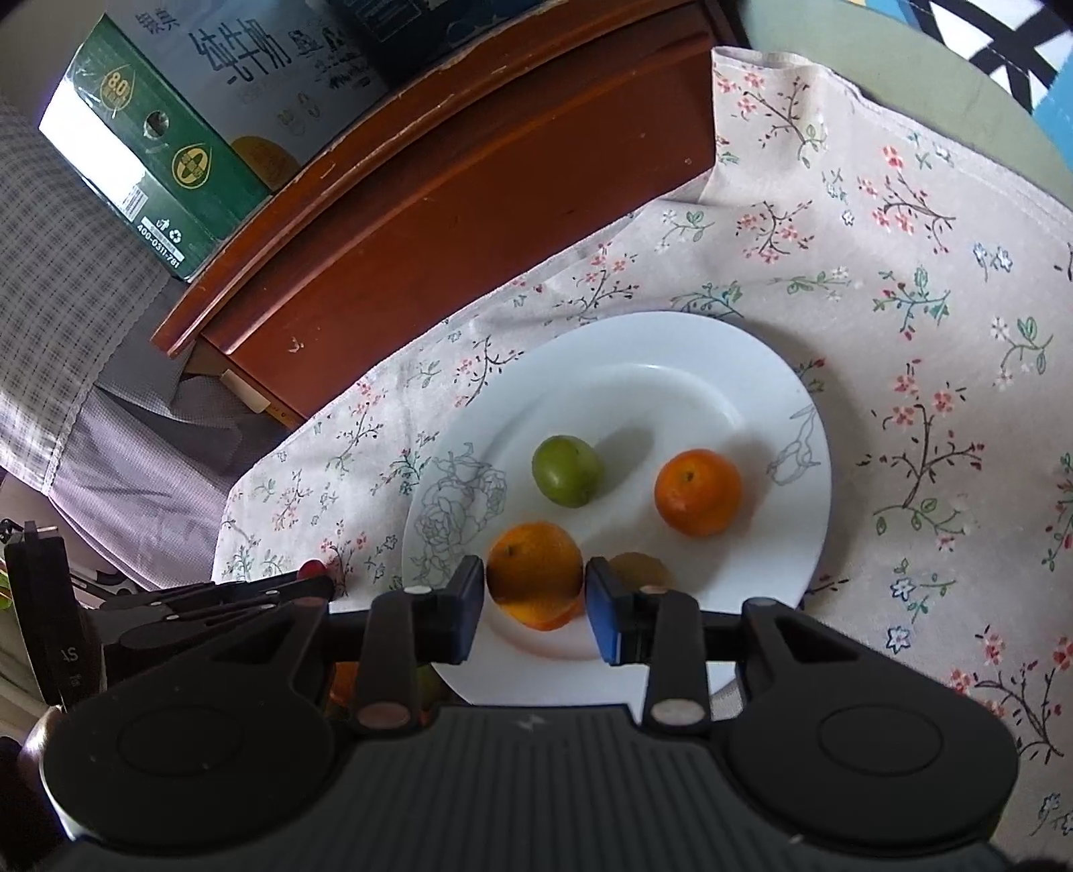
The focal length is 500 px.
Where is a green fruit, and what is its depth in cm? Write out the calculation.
Pixel: (567, 470)
Endpoints: (540, 444), (593, 496)
Span in pixels = sqrt((593 - 540)^2 + (496 - 444)^2) = 74 px
True span ≈ 3.2 cm
Distance from the camera = focal length * true span / span in pixels = 500 * 3.2 / 74 = 21.6 cm
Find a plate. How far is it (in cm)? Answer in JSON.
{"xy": [671, 349], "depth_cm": 23.3}
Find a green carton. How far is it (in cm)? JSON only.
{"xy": [168, 135], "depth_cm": 19.9}
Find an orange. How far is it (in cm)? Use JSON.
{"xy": [535, 567], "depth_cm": 13.6}
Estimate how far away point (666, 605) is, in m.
0.091
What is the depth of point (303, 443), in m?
0.404
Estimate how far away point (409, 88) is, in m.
0.213
